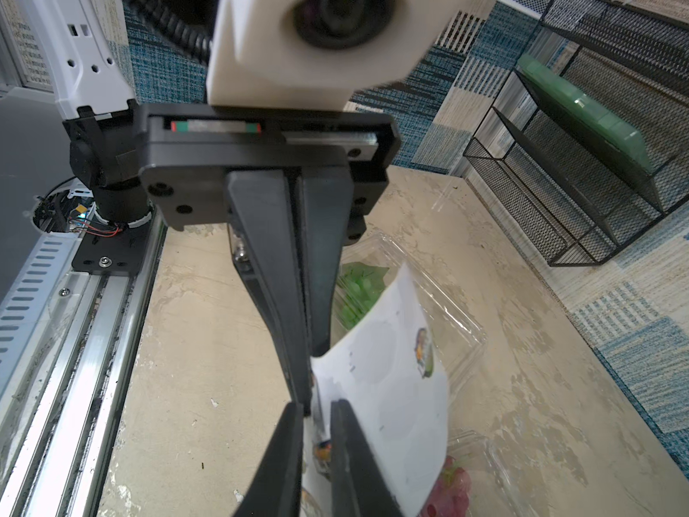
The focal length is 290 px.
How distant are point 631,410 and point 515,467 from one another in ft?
0.905

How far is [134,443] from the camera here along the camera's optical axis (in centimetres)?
25.0

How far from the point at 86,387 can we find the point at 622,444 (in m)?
0.680

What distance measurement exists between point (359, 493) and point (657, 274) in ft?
2.230

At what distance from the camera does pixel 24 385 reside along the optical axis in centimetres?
24.3

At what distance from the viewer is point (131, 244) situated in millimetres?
362

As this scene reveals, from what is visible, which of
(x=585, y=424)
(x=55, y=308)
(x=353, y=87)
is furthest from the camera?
(x=585, y=424)

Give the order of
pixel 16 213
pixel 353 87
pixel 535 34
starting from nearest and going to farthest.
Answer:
pixel 353 87
pixel 16 213
pixel 535 34

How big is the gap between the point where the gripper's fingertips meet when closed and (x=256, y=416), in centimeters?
24.5

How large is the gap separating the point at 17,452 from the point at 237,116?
1.082 ft

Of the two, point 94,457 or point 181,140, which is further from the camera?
point 94,457

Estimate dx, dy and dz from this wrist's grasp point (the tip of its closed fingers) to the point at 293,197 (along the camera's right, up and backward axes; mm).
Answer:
(-11, 72, -14)

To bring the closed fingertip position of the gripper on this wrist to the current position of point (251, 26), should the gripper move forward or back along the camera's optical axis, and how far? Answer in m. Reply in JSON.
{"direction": "back", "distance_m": 0.050}

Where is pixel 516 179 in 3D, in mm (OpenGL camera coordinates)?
(407, 175, -732)

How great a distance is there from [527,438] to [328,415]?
426 millimetres

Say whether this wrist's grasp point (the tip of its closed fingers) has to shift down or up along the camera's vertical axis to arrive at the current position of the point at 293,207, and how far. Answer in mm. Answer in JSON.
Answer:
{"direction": "up", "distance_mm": 68}

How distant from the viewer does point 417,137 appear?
790mm

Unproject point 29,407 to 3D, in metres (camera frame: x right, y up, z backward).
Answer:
(-0.285, -0.126, -0.237)

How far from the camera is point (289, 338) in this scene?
0.099 meters

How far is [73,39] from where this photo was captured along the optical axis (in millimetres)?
250

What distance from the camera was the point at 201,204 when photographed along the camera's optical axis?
11.6cm

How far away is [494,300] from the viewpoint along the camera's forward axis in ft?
1.820

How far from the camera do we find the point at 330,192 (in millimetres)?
109

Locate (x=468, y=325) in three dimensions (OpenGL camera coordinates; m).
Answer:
(0.198, -0.101, -0.493)

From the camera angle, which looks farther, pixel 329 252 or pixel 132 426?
pixel 132 426

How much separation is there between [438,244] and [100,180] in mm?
559

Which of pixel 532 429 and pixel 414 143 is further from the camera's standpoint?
pixel 414 143
